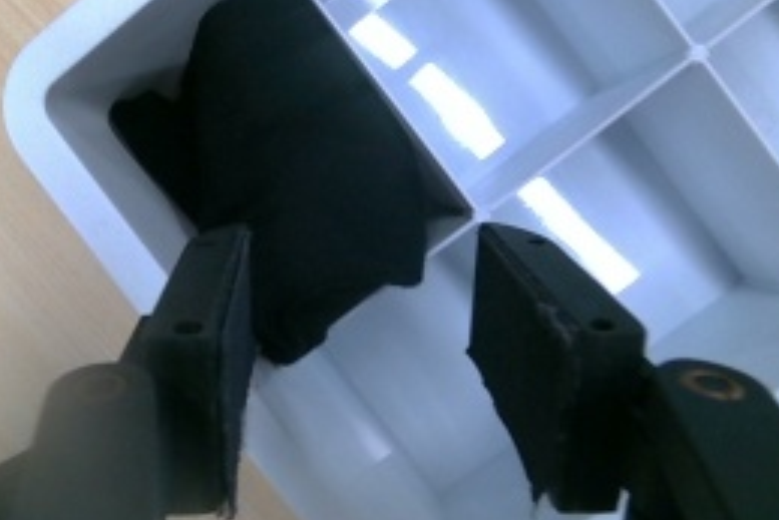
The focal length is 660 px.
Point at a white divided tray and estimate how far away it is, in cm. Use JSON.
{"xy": [651, 46], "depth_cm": 15.5}
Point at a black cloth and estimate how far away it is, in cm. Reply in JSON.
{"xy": [278, 154], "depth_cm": 14.2}
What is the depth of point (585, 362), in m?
0.070
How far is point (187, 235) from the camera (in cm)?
15.4
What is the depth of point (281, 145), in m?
0.142
